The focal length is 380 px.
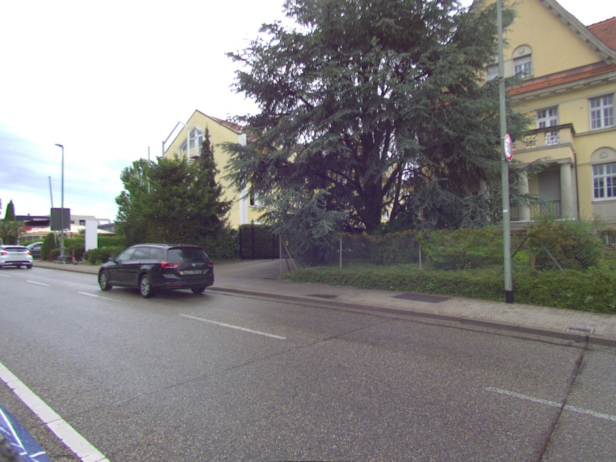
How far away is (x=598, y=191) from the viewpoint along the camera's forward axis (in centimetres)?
1895

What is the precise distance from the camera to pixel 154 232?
19689 mm

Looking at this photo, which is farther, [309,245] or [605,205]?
[605,205]

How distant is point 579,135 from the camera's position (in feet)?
62.4

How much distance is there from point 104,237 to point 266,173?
120 ft

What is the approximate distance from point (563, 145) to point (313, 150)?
12.8 meters

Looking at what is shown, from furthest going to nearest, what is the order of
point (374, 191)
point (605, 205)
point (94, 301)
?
point (605, 205), point (374, 191), point (94, 301)

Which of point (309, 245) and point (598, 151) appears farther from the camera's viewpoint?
point (598, 151)

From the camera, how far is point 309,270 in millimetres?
14072

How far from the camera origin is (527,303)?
27.4 feet

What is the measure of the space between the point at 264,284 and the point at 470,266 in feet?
21.7

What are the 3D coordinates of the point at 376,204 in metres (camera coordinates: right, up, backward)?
(3.00, 1.13, -16.79)

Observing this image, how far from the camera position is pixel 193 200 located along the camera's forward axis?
20.5 meters

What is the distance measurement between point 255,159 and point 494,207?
833 cm

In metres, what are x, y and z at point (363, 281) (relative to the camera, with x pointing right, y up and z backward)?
(1.63, -1.44, -11.37)

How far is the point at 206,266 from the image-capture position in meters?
9.72

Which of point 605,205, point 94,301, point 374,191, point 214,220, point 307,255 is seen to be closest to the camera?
point 94,301

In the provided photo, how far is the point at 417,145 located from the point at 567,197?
1059cm

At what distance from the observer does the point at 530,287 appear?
8.40 metres

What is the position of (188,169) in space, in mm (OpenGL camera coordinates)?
(-6445, 3188, -20696)

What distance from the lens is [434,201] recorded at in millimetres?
13028

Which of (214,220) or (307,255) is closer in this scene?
(307,255)

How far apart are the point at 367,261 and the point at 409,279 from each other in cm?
487
